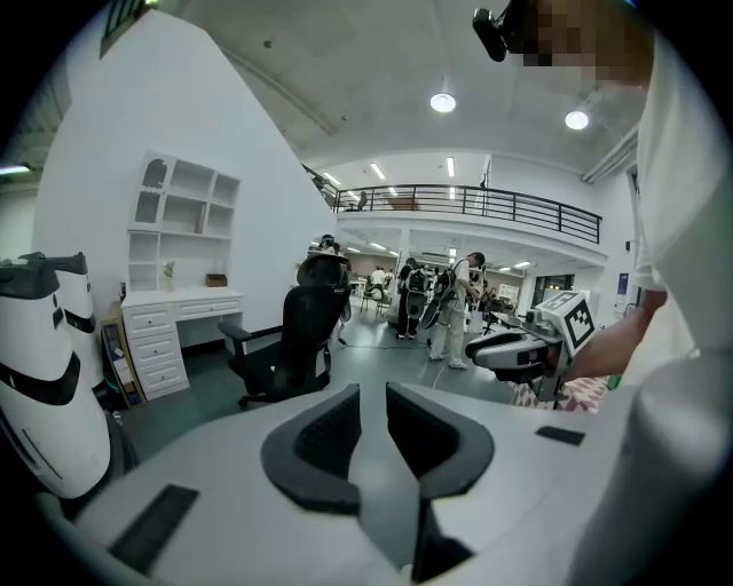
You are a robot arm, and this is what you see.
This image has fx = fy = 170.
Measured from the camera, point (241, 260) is one hundred seventy-one centimetres away.
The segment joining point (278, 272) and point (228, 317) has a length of ninety-eight centimetres.
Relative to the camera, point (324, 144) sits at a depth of five hundred twenty-five centimetres.
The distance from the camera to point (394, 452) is ninety-two centimetres.
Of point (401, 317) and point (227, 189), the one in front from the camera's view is point (227, 189).
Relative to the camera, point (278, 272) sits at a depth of two hundred thirty-five centimetres.
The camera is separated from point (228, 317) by one hundred fifty-seven centimetres.
